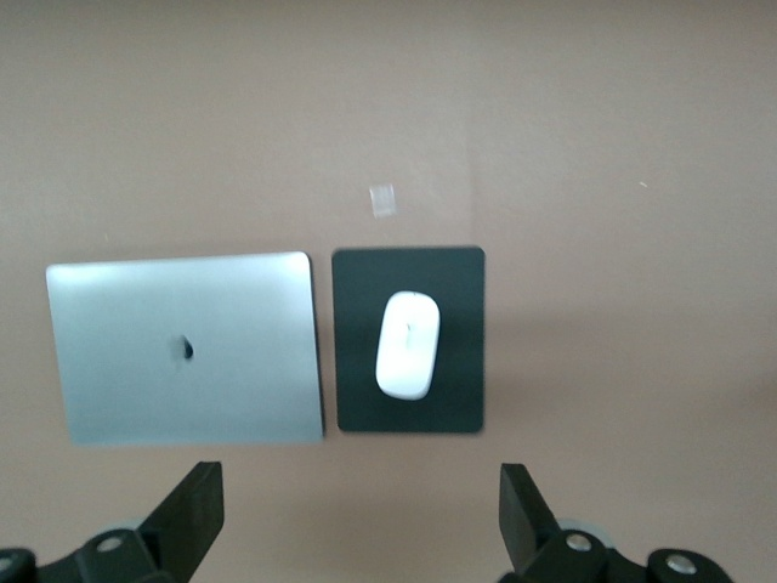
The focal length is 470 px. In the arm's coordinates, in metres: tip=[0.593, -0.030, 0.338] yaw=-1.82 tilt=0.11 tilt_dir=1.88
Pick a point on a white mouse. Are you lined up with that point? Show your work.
White mouse: at (410, 316)
Going straight down, the gripper lands at: (413, 307)
Error right in the picture: about -0.003 m
Error up in the picture: about -0.009 m
Picture right, in the arm's axes = (cos(yaw), sin(yaw)) = (cos(-1.82), sin(-1.82)) = (-0.247, -0.969)
Picture up, in the arm's axes = (-sin(yaw), cos(yaw)) = (0.969, -0.247)
Move = error right * picture right + error up * picture up = -0.003 * (-0.247, -0.969) + (-0.009) * (0.969, -0.247) = (-0.008, 0.005) m
New position = tip + move = (0.593, -0.030) + (-0.008, 0.005) = (0.585, -0.025) m
Distance to move = sqrt((-0.008)^2 + 0.005^2) = 0.009 m
Lined up (within 0.02 m)? 0.009 < 0.02, so yes
